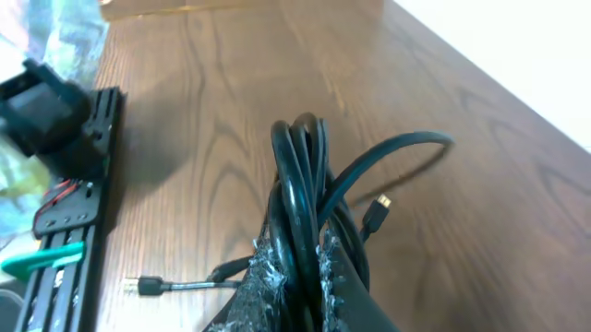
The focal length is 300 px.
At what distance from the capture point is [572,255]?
0.365 metres

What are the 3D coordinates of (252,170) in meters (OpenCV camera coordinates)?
(-0.060, 0.009, 0.453)

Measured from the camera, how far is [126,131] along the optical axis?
511 mm

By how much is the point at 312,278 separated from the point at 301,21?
0.819 m

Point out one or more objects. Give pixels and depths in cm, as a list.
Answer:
- small gold-tipped plug (373, 215): 38.9 cm
- rail (65, 230): 36.3 cm

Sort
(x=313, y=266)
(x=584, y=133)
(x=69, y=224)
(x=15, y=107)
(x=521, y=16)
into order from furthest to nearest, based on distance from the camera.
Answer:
(x=521, y=16)
(x=584, y=133)
(x=69, y=224)
(x=15, y=107)
(x=313, y=266)

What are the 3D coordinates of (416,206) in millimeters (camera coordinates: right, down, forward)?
(171, 57, 411)

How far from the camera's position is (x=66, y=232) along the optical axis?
362 mm

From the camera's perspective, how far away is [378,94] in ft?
1.899

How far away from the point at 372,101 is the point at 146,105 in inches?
16.68

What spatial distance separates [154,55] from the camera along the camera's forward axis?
2.214 ft

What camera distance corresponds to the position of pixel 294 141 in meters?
0.108

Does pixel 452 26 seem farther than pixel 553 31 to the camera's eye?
Yes

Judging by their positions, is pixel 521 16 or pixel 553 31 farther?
pixel 521 16

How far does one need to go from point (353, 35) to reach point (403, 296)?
2.023 feet

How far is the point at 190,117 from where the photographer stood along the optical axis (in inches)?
20.96

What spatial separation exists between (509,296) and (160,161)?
1.616 ft

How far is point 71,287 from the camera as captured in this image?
321 mm
